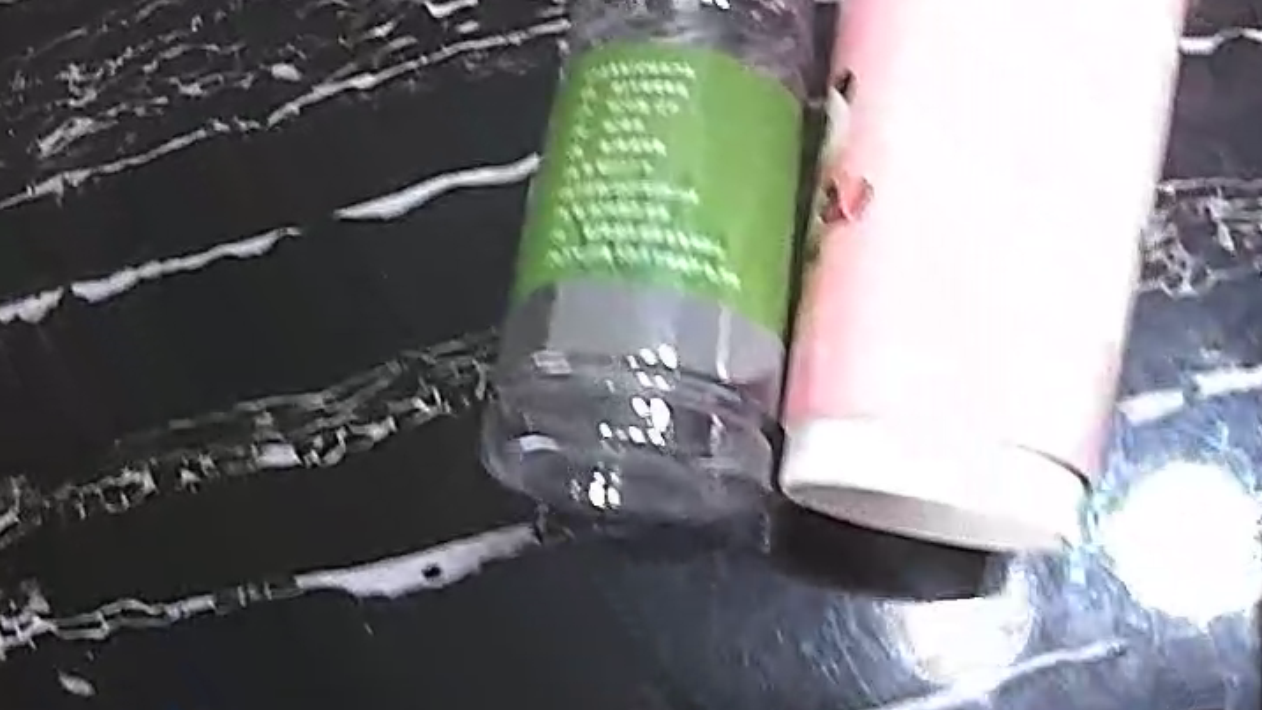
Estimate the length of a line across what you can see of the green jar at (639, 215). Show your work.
Physical size ≈ 5.6 cm
Edge pixels: (527, 203), (798, 233)
Size in the image = √((798 - 527)² + (233 - 203)²) = 273 px
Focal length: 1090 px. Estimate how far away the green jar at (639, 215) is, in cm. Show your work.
Distance = focal length × physical size / size in the image = 1090 × 5.6 / 273 = 22.4 cm
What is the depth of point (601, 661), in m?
0.24
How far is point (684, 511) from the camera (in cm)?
23.6
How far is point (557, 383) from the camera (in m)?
0.20
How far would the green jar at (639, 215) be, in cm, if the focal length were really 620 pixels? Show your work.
Distance = focal length × physical size / size in the image = 620 × 5.6 / 273 = 12.7 cm
